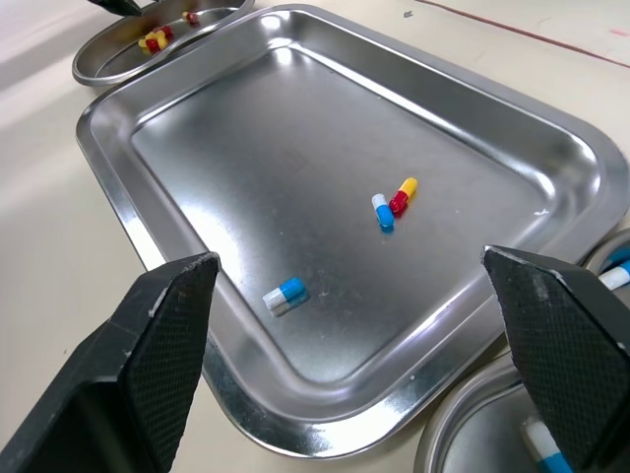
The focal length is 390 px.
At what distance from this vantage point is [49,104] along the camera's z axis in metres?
0.341

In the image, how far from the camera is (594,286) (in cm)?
7.0

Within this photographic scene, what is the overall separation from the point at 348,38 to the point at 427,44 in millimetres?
60

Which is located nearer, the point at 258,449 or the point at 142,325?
the point at 142,325

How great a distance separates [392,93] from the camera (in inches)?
10.23

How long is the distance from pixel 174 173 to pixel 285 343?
0.149m

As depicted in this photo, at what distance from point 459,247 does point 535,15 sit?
0.219 m

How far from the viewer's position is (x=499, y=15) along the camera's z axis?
291 millimetres

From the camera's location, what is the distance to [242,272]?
198 mm

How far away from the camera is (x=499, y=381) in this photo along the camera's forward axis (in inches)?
5.23

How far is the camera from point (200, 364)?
8.6cm

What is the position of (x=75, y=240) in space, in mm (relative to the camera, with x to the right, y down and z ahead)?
(-146, 2, 231)

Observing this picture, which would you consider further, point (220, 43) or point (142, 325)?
point (220, 43)

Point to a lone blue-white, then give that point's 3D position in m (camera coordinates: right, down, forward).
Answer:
(283, 294), at (-0.015, 0.027, 0.182)

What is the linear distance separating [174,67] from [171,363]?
11.65 inches

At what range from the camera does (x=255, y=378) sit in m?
0.149

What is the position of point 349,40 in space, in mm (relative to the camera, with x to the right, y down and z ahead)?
(25, -144, 280)

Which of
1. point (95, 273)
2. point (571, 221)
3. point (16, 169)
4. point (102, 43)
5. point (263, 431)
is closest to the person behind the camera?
point (263, 431)
